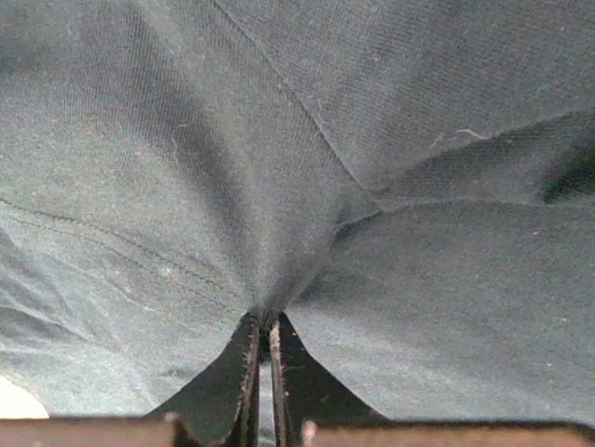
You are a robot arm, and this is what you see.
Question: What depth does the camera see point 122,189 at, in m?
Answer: 0.141 metres

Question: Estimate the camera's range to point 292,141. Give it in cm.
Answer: 11.5 centimetres

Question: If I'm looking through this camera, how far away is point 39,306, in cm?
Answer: 21.5 centimetres

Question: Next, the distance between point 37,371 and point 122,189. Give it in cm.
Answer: 17.0 centimetres

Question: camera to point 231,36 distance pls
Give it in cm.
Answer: 10.7 centimetres

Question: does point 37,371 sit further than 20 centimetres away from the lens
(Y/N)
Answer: Y

